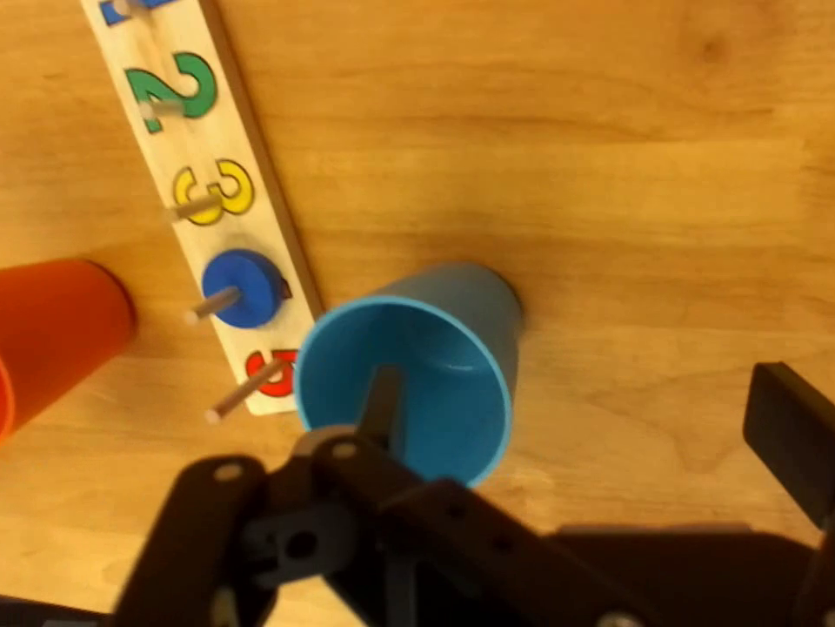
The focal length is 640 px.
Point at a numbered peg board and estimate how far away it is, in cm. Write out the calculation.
Location: (187, 150)
Opposite edges: (167, 212), (274, 174)
Size in pixels = √((274 − 167)² + (212 − 174)²) = 114 px
Physical size ≈ 4.8 cm
Depth = focal length × physical size ÷ size in pixels = 640 × 4.8 ÷ 114 = 26.9 cm
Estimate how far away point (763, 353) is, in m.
0.265
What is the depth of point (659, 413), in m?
0.286
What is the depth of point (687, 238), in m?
0.256
